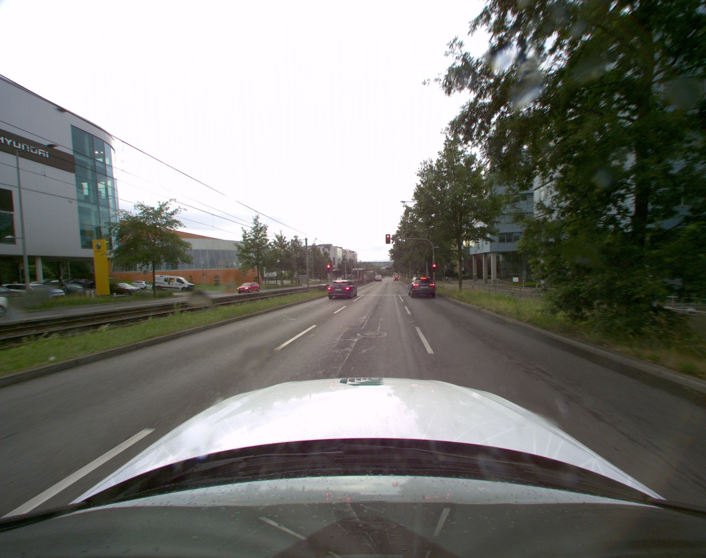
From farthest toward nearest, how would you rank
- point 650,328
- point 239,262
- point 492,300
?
point 239,262
point 492,300
point 650,328

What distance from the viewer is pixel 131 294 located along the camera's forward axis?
91.0 feet

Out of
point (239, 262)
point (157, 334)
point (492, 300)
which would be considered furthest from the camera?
point (239, 262)

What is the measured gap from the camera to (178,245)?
98.7 ft

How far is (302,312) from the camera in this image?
39.2ft

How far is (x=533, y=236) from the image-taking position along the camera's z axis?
7.34 meters

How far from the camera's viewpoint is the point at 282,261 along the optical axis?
6273 cm

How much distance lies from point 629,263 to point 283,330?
8.31 m

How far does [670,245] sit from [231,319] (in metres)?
11.1

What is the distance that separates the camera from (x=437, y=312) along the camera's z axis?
11.4 m

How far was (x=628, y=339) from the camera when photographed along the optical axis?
4.74m

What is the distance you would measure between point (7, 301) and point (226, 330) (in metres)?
18.4

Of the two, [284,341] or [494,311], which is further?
[494,311]

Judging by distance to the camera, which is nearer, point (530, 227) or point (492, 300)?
point (530, 227)

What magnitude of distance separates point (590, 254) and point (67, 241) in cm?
4541

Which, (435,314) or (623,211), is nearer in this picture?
(623,211)

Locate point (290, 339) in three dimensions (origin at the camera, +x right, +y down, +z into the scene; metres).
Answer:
(-1.70, 1.53, 6.66)

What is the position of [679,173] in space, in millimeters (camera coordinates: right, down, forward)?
(5713, -1820, 4698)

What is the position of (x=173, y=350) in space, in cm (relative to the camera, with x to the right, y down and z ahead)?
(-397, 155, 569)

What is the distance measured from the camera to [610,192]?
16.8 ft

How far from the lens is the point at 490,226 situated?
1961 centimetres

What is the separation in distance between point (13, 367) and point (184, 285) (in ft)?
143

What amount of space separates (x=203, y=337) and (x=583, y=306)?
9224mm
